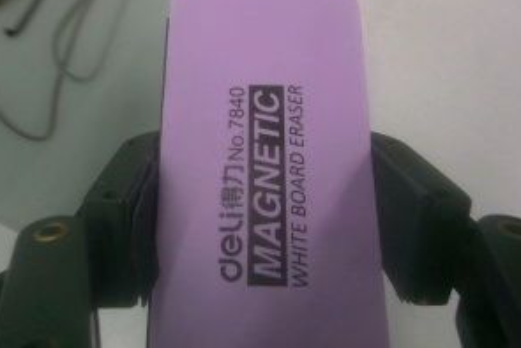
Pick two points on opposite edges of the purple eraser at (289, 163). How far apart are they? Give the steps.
True size ≈ 4.4 cm
Edge pixels: (161, 163), (369, 163)
Size in pixels = 369 - 161 = 208 px
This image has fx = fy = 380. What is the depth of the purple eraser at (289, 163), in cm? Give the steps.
Distance = focal length * true size / size in pixels = 380 * 4.4 / 208 = 8.0 cm
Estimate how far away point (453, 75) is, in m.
0.177
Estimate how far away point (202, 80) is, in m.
0.084
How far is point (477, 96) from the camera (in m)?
0.171
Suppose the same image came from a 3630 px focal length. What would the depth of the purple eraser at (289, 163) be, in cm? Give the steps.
Distance = focal length * true size / size in pixels = 3630 * 4.4 / 208 = 76.8 cm
